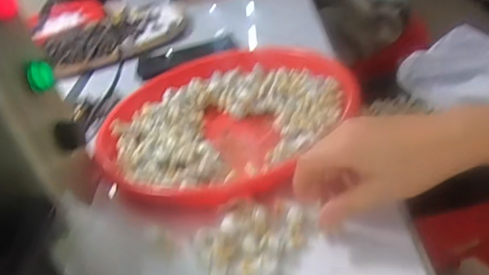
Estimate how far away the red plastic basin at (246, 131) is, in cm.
51.8
